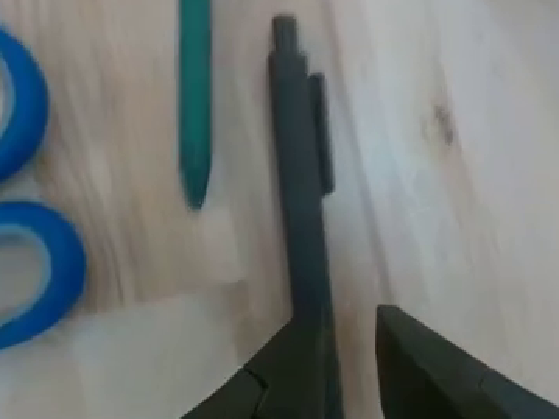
> If a bug swapped left and right in a detector, which object would it wrongly call the right one, the green pencil at pixel 190,80 or the dark grey pen at pixel 301,142?
[1] the dark grey pen [2] the green pencil
2
> If the green pencil at pixel 190,80 tows the dark grey pen at pixel 301,142 behind it, which way is the pair heading in the image, left or right?
[1] right [2] left
2
